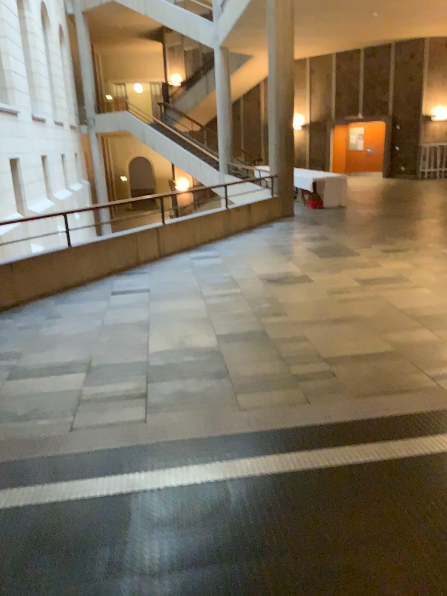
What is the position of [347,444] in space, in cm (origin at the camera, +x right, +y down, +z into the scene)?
(67, 82, 266)

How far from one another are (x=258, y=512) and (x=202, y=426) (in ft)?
2.72

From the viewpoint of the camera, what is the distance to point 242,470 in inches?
98.4

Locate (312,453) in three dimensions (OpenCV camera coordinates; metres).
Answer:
(0.47, 0.85, 2.60)

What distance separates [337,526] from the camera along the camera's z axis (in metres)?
2.07

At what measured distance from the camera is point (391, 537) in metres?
1.99

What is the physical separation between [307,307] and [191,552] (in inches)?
125

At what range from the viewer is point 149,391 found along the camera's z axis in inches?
135

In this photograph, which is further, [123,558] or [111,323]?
[111,323]

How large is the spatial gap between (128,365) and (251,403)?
1.13 m

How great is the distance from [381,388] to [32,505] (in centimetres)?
221

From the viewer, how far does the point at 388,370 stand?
356cm

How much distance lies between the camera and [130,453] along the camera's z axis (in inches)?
107

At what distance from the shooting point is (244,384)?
346 cm

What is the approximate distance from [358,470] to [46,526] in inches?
58.2

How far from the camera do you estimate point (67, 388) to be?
3518 millimetres

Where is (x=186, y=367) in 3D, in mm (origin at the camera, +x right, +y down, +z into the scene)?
(-275, 580, 3756)

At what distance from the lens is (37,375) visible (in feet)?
12.3

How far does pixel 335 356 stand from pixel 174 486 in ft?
6.10
